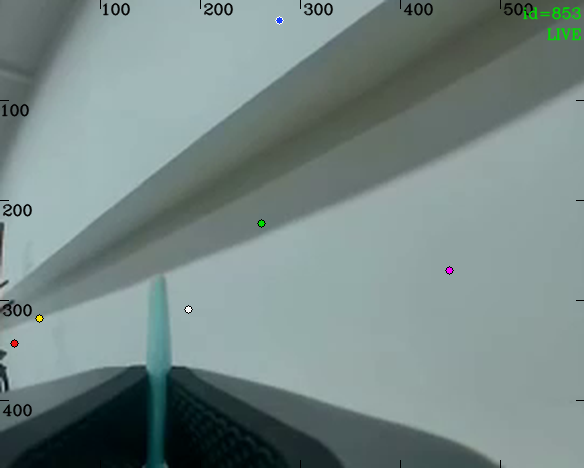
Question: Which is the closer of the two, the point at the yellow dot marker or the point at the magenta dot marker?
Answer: The point at the magenta dot marker

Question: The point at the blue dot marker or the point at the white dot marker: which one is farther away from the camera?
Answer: The point at the white dot marker

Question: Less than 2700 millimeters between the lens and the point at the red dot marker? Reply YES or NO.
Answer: YES

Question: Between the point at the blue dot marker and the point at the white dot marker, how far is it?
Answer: 607 millimeters

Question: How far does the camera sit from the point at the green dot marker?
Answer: 640 millimeters

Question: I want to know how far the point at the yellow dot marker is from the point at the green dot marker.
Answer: 1368 millimeters

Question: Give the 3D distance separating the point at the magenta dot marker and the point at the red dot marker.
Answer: 2215 millimeters

